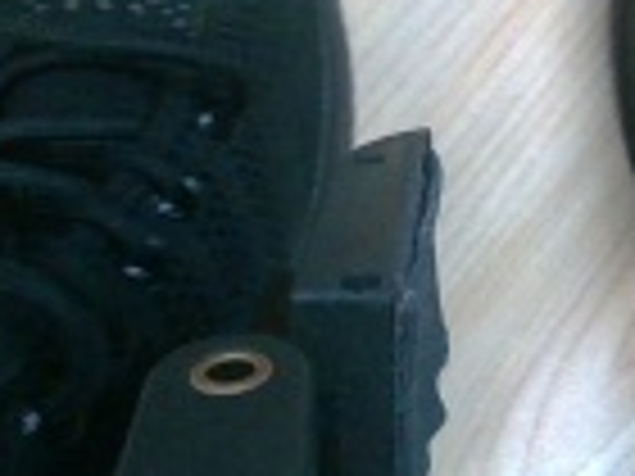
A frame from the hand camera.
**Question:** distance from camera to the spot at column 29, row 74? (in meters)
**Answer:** about 0.196 meters

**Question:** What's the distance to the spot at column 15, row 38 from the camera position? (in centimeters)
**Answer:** about 19.5 centimeters

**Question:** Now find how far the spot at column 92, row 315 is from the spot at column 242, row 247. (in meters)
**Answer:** about 0.046 meters

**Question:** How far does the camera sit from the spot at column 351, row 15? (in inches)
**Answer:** about 10.7 inches

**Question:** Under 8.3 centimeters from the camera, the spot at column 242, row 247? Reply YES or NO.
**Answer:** NO

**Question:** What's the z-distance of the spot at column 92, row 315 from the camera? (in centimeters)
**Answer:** about 14.8 centimeters

